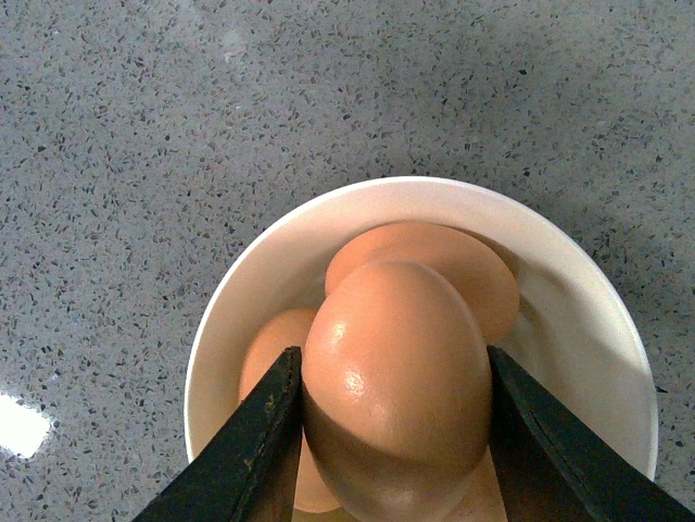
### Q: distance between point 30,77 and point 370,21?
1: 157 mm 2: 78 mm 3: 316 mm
1

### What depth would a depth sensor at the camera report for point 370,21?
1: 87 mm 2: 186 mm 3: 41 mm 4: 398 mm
2

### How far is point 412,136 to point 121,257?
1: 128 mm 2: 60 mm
1

